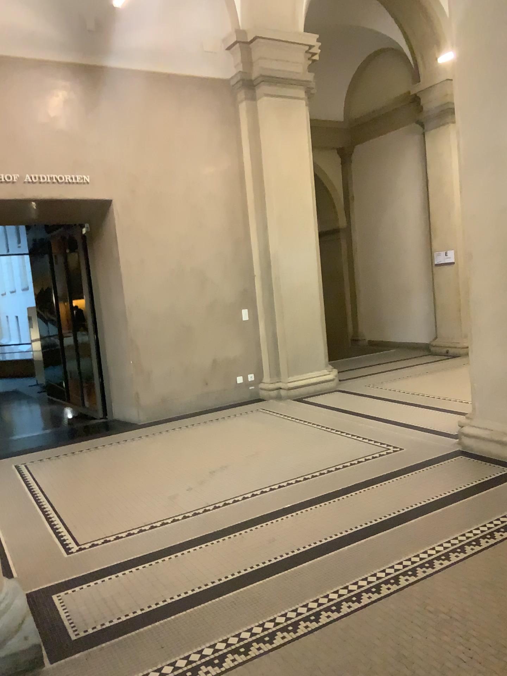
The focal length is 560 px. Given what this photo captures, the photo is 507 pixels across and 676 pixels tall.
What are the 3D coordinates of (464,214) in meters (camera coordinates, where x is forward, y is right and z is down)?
(4.64, 1.75, -0.96)

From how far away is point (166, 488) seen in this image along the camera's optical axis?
14.6 feet

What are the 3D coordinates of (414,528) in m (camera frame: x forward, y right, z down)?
(3.35, 0.97, 1.17)

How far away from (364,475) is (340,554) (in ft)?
4.05

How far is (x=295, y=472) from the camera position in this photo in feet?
14.9

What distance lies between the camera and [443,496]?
12.3ft

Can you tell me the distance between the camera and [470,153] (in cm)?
448

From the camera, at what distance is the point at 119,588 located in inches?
117

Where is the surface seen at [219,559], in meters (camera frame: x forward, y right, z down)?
(3.21, -0.19, 1.31)

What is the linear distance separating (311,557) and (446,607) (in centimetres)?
79

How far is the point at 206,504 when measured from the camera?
4.05 meters

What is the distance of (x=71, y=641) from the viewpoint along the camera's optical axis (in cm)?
253

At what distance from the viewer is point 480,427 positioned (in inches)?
180

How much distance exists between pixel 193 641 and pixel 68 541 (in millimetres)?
1445

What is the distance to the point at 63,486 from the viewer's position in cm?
465

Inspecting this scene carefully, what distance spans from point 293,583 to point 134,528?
1.32 metres
